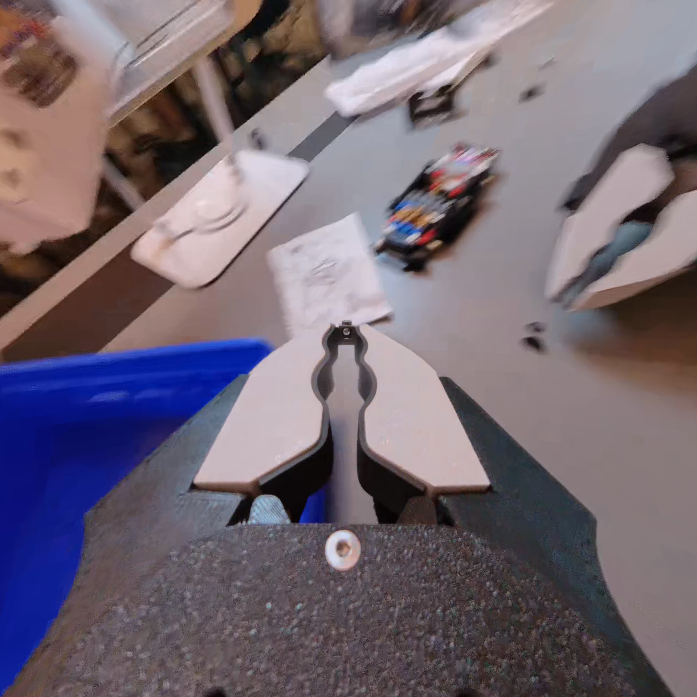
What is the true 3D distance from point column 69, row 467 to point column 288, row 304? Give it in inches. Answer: About 10.0 inches apart.
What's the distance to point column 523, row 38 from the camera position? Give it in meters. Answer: Roughly 0.411 meters.
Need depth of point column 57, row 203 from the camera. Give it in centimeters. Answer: Point column 57, row 203 sits about 20.6 centimeters away.
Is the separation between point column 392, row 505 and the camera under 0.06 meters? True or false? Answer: False
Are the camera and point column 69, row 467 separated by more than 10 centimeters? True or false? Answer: True
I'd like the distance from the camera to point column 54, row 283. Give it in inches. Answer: Looks like 16.4 inches.
